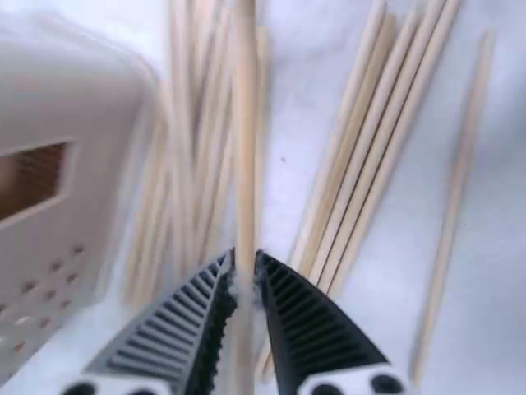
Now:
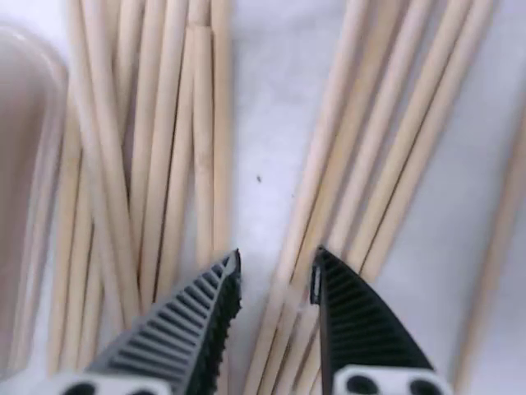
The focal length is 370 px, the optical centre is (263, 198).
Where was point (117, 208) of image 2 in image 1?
[185, 175]
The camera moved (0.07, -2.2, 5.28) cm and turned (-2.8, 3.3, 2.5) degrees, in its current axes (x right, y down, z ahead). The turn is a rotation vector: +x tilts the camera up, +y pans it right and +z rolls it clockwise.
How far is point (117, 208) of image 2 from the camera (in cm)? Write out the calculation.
Same point in image 1: (185, 175)
Lens distortion: small
Corrected for the turn = (185, 175) rotated by (2.8, -3.3, -2.5) degrees = (161, 160)
Parallax in y = 160 - 208 = -48 px
Pixels from centre = 160 - 198 = -38 px
Depth = (focal length × move down - pixels from centre × move ahead) / parallax = (370 × (-2.2) - (-38) × 5.28) / (-48) = (-814 - (-200.64)) / (-48) = -613.36 / (-48) = 12.8 cm
